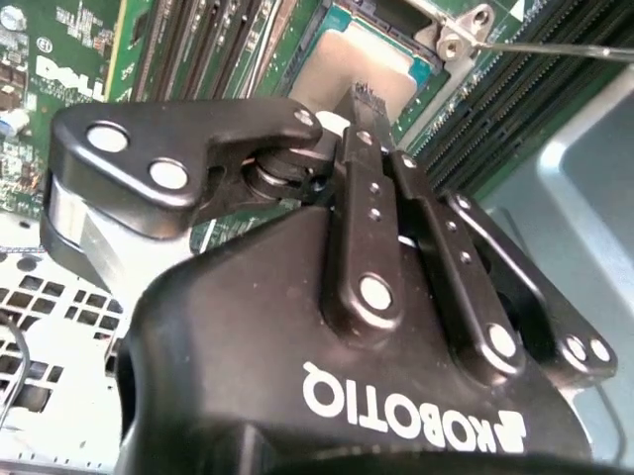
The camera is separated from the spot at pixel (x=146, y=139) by 72 mm.
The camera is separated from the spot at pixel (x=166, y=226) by 69 mm.
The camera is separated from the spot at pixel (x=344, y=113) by 138 mm.
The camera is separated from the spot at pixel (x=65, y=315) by 248 mm.
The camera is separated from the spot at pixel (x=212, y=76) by 154 mm.
